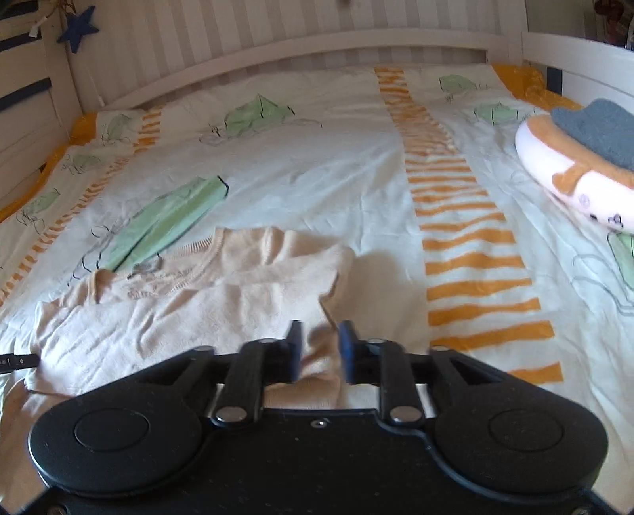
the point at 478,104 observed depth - 0.590 m
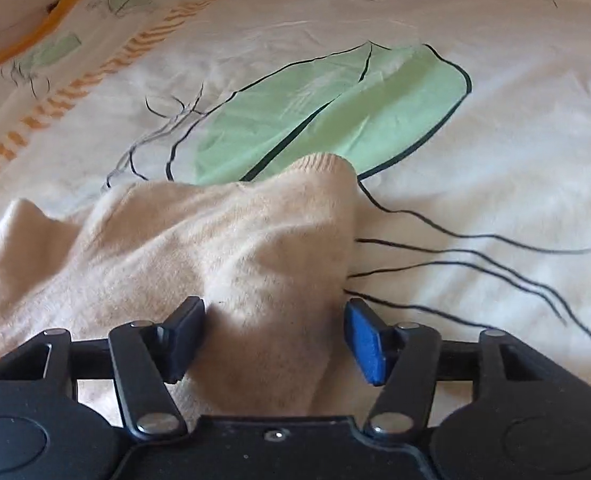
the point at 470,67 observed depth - 0.276 m
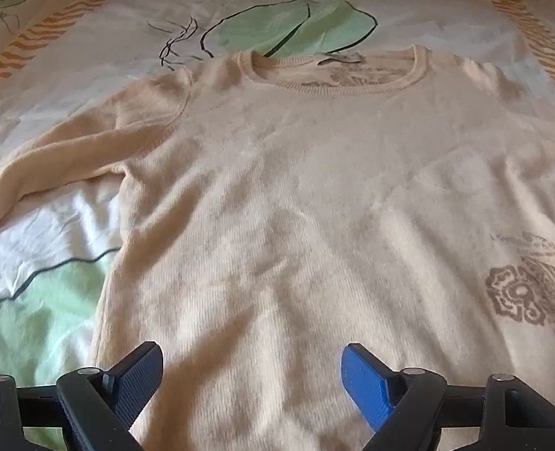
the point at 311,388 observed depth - 0.176 m
